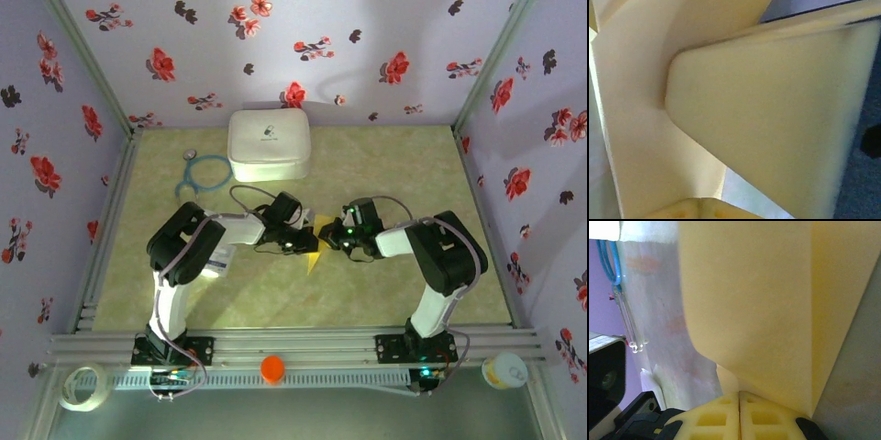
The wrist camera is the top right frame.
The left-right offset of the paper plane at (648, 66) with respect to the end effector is eleven millimetres left.
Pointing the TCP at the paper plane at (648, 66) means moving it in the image up.
